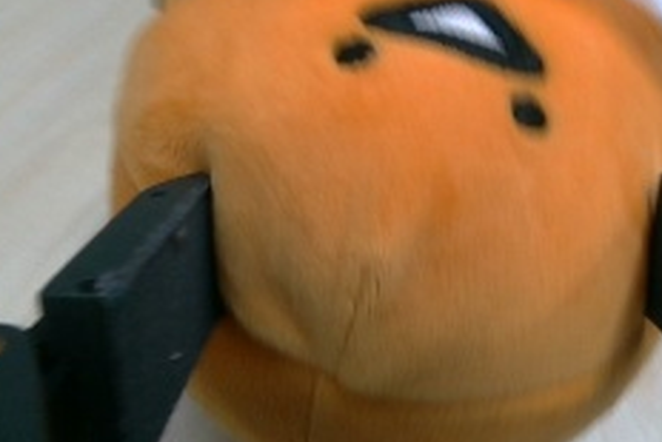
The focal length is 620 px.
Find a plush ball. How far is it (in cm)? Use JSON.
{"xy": [423, 95], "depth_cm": 8.4}
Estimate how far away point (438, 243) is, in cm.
9.1
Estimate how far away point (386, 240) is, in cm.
7.7
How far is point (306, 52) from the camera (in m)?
0.088
